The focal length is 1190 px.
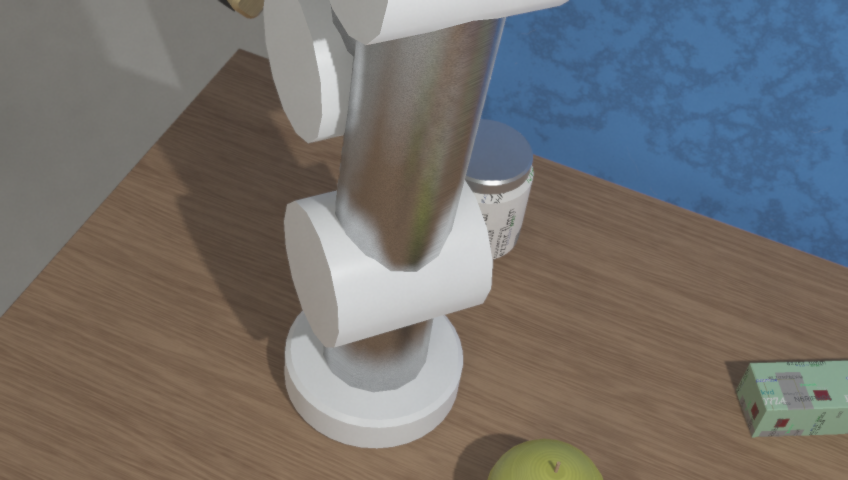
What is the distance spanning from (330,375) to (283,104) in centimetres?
21.7

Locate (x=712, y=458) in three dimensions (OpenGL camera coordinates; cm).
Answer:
(21.7, -16.4, -89.2)

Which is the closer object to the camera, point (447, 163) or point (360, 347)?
point (447, 163)

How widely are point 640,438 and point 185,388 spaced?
1.131ft

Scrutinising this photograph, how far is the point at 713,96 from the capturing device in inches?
44.64

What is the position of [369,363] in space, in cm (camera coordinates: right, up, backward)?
(-3.8, -8.7, -83.5)

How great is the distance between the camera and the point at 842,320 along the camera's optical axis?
99.8 centimetres

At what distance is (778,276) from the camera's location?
1.025 m

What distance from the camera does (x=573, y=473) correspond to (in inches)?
30.77

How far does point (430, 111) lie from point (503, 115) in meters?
0.622

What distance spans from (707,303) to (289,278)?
35.0 cm

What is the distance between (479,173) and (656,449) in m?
0.251

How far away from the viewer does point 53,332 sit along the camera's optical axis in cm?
90.8

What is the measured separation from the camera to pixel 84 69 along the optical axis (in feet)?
6.704

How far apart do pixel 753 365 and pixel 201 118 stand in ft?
1.743

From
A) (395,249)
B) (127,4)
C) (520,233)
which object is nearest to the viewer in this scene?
(395,249)

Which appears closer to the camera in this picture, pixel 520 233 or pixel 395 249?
pixel 395 249

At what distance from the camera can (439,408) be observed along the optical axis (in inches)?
33.99

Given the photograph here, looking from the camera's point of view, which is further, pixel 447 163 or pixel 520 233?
pixel 520 233

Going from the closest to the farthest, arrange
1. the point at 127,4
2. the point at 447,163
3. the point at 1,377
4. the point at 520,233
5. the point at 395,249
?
1. the point at 447,163
2. the point at 395,249
3. the point at 1,377
4. the point at 520,233
5. the point at 127,4

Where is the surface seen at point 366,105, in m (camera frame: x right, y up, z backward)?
(-0.032, 0.074, -0.655)

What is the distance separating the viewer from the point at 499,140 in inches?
37.93

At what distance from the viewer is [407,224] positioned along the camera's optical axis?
71.9 cm
